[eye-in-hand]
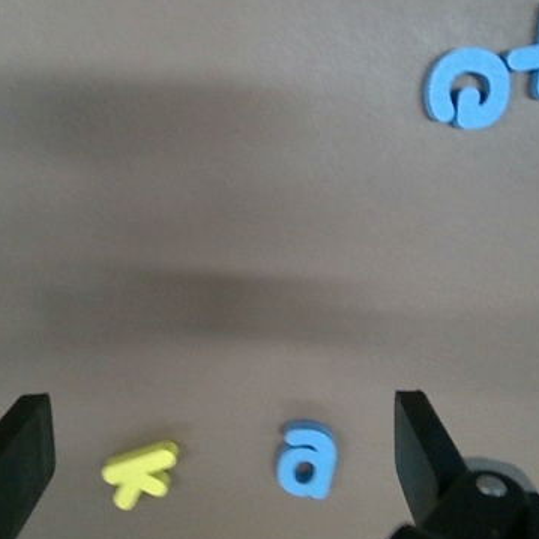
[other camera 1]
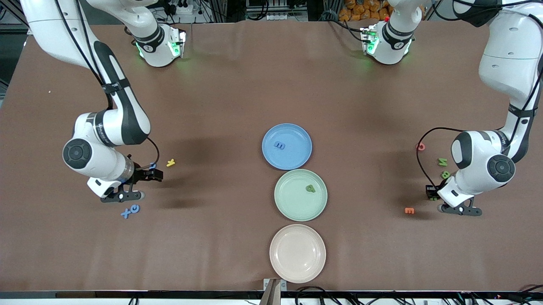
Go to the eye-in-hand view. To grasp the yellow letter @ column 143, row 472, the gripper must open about 2.2 cm.
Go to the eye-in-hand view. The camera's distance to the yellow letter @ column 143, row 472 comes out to 25.6 cm.
